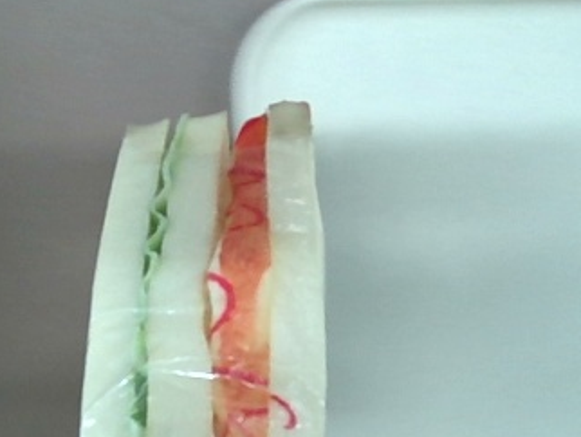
So how far away from us is the sandwich at pixel column 206, row 407 in this picture? 11.4 centimetres
Report the depth value at the surface at column 477, row 277. 30.0 centimetres
Please report the distance between the lens and the surface at column 168, row 71. 27.6 centimetres
